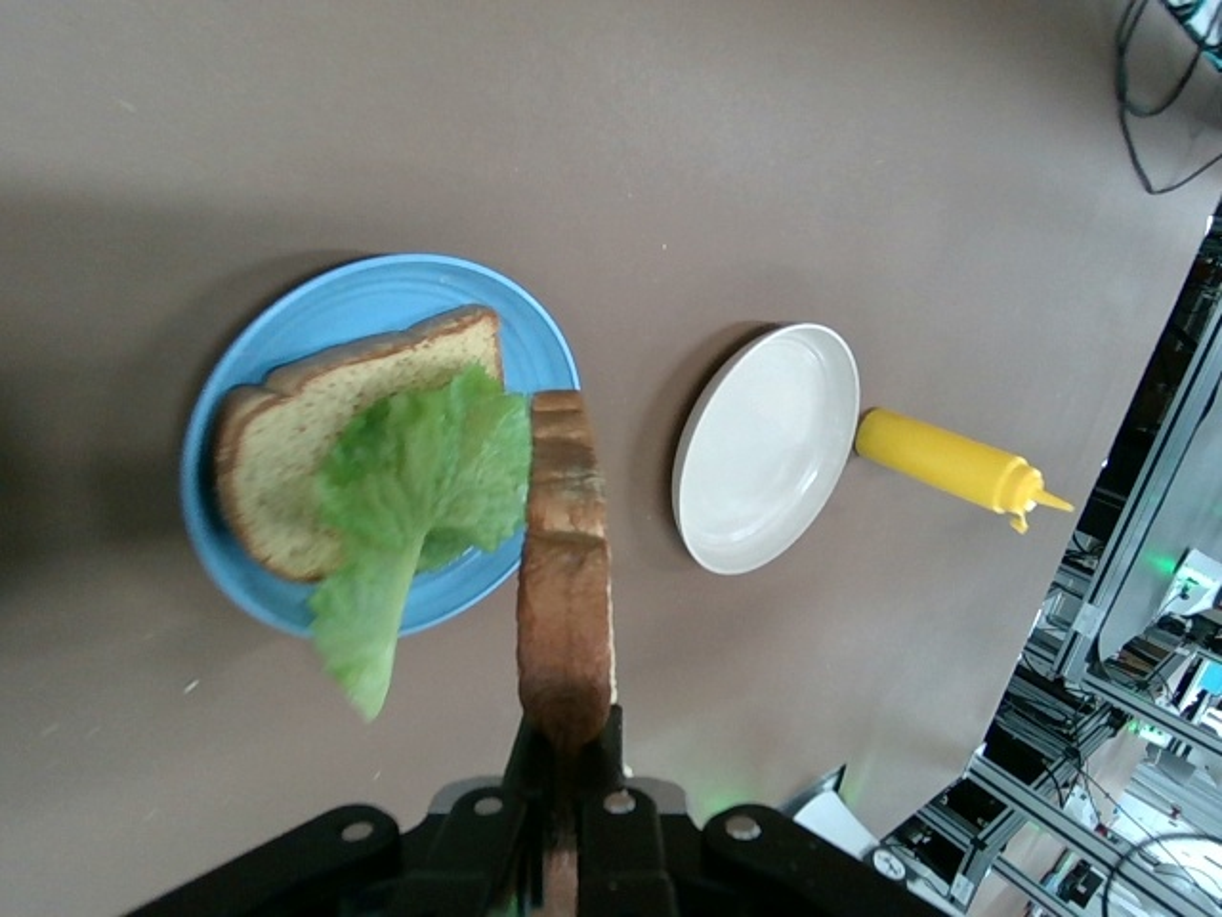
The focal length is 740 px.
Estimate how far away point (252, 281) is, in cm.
31.6
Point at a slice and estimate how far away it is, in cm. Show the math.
Pixel: (277, 428)
Opposite edges: (236, 534), (421, 323)
Size in the image = sqrt((421 - 236)^2 + (534 - 323)^2) = 281 px
Real size ≈ 12.9 cm
Depth = focal length * real size / size in the image = 740 * 12.9 / 281 = 34.0 cm
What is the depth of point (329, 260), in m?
0.333
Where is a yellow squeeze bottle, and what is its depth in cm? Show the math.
Pixel: (995, 478)
Opposite edges: (952, 494), (978, 441)
Size in the image = sqrt((978 - 952)^2 + (494 - 441)^2) = 59 px
Real size ≈ 5.1 cm
Depth = focal length * real size / size in the image = 740 * 5.1 / 59 = 64.0 cm
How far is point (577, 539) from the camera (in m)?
0.142
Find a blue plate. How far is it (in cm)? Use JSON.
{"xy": [367, 297], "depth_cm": 33.9}
